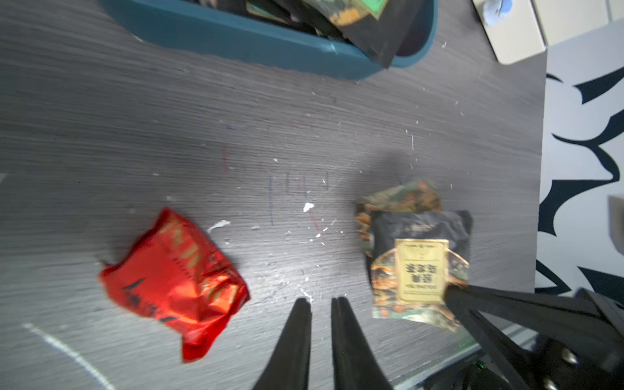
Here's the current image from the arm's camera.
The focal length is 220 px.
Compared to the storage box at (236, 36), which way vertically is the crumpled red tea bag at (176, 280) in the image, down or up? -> down
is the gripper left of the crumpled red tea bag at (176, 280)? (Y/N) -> N
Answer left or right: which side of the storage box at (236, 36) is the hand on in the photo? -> right
